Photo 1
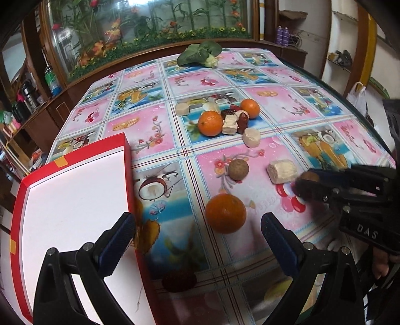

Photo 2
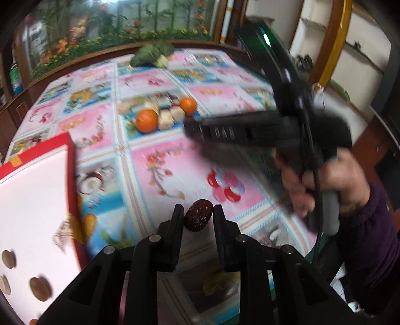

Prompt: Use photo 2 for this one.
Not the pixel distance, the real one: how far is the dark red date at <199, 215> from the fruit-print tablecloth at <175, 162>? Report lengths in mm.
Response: 82 mm

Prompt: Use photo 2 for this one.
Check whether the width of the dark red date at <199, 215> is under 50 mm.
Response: Yep

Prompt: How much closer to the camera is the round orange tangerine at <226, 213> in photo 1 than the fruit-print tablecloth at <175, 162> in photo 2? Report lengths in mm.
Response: 66 mm

